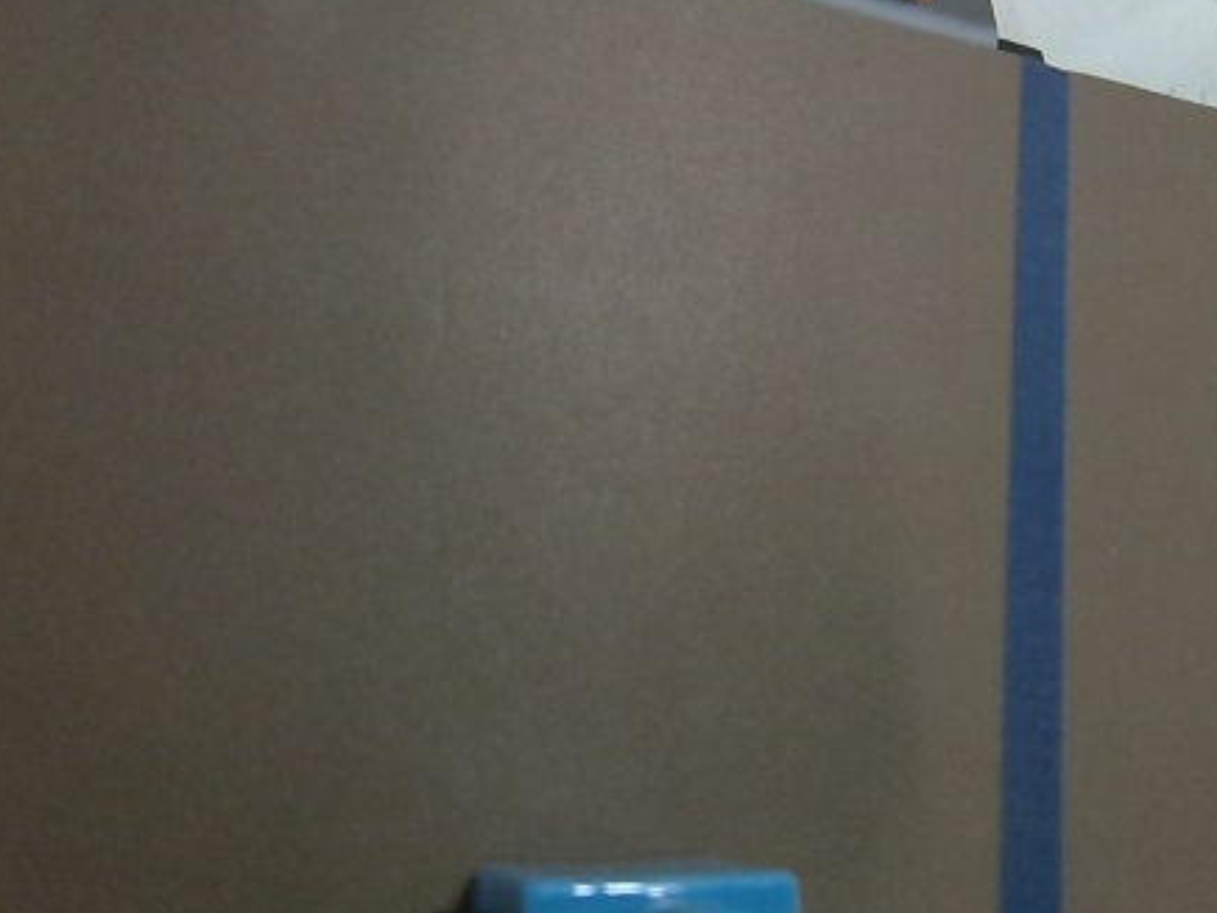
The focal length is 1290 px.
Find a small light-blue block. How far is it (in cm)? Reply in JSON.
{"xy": [635, 911], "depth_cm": 14.7}
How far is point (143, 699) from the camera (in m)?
0.17
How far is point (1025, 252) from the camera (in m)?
0.23
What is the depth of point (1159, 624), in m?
0.21
